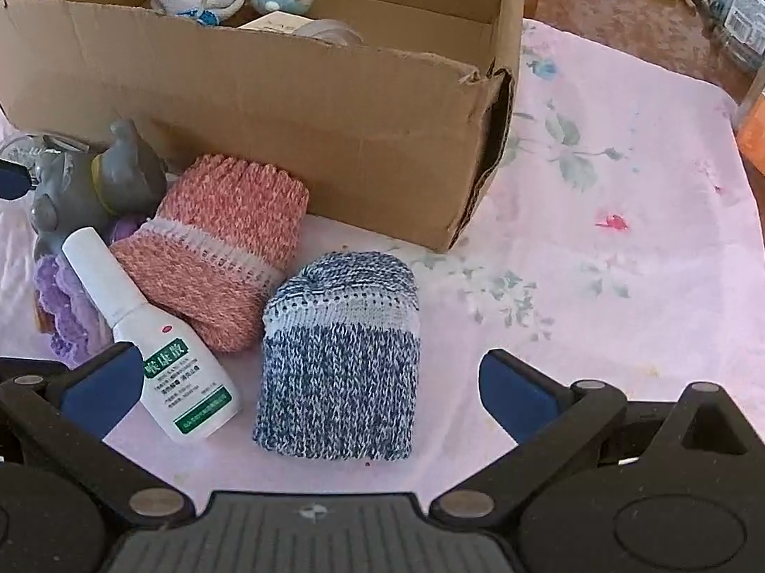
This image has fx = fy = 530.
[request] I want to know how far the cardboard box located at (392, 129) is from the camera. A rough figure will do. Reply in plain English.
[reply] Somewhere near 7 in.
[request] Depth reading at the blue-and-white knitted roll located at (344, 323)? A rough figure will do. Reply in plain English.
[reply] I'd estimate 7 in.
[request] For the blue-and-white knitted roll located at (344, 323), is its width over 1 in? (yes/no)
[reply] Yes
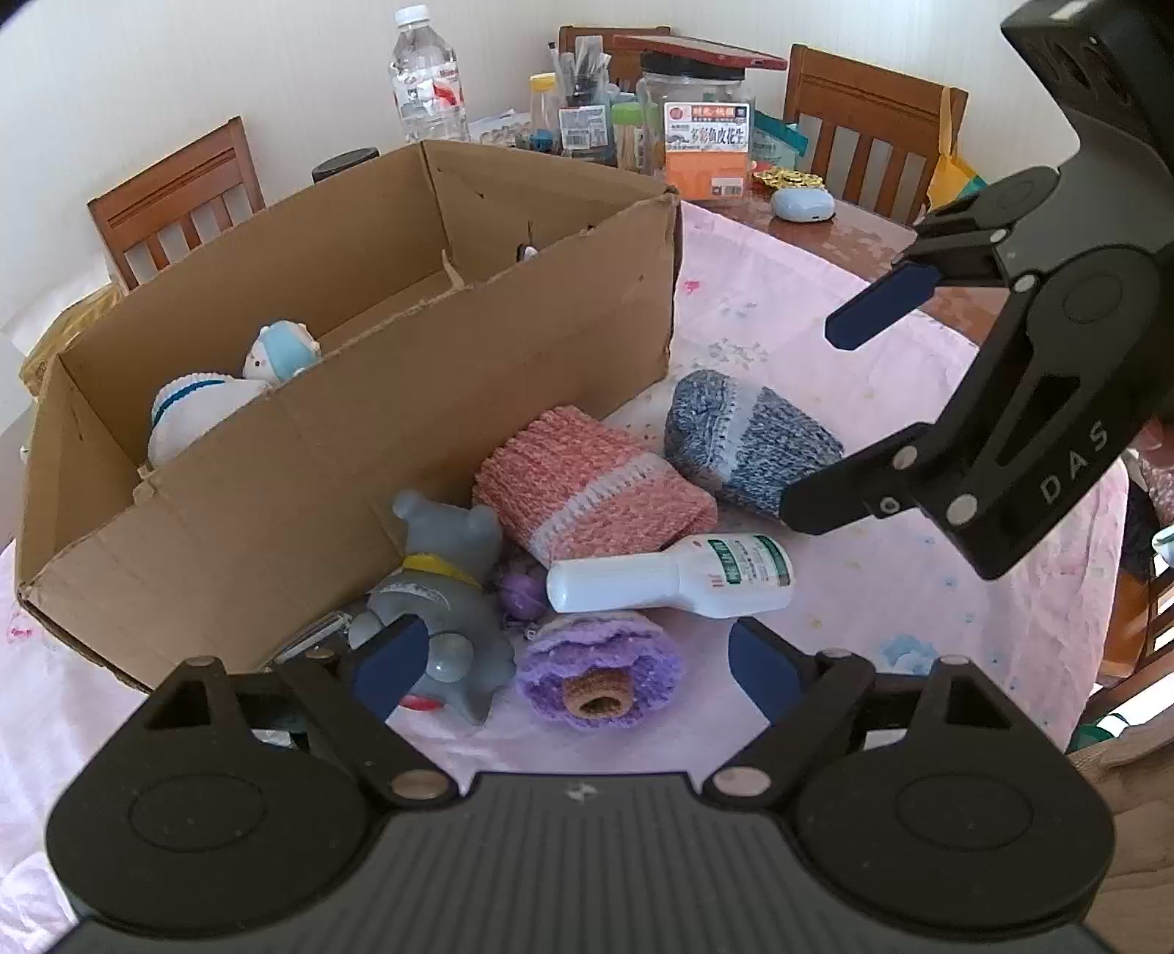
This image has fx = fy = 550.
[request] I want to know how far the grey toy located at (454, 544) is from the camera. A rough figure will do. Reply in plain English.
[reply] Somewhere near 7 in.
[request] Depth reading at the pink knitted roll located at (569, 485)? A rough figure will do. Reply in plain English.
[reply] I'd estimate 8 in.
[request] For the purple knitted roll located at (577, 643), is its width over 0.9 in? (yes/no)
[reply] Yes
